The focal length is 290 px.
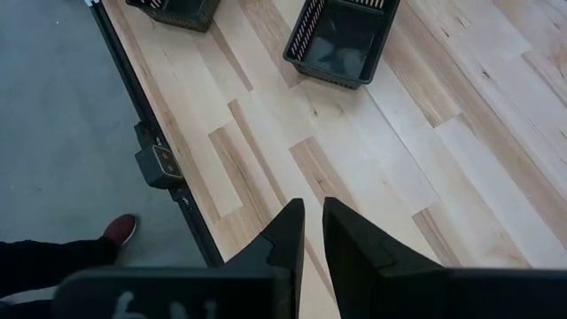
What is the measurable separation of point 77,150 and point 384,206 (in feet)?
4.937

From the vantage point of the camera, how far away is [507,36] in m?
0.387

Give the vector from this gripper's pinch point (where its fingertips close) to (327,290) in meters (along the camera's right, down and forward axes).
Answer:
(0.038, 0.136, 0.235)

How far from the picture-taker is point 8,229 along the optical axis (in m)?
1.314

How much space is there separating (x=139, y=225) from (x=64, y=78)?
87.1 centimetres

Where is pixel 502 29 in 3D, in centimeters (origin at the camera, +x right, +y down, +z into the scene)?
(29.5, -18.0, 38.9)

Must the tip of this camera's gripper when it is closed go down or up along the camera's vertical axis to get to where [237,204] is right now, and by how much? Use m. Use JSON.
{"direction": "down", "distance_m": 0.037}

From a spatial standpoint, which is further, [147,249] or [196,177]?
[147,249]

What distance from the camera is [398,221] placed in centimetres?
35.2

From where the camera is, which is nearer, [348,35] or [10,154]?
[348,35]

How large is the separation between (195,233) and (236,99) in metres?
0.189

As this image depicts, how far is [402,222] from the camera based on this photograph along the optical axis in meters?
0.351

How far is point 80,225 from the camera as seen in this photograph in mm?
1285

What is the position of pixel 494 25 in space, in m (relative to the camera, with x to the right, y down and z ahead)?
(0.285, -0.187, 0.391)

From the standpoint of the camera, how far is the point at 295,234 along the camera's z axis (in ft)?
0.246

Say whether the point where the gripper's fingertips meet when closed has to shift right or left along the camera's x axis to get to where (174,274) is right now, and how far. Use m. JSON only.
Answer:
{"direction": "left", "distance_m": 0.024}

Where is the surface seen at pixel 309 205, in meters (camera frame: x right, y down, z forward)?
(0.029, 0.055, 0.365)

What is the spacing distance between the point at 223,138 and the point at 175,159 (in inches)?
2.74

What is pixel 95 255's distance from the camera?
41.01 inches

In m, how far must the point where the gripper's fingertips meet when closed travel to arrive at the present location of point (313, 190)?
0.261

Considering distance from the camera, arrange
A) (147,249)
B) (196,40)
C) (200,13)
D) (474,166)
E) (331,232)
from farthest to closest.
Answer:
(147,249) → (196,40) → (200,13) → (474,166) → (331,232)

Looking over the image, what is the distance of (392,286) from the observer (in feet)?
0.170

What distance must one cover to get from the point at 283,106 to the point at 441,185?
0.227 metres

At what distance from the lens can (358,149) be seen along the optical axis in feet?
1.228

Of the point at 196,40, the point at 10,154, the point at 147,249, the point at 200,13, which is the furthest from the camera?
the point at 10,154

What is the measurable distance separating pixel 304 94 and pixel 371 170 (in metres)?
0.136

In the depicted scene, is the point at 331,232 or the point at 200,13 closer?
the point at 331,232
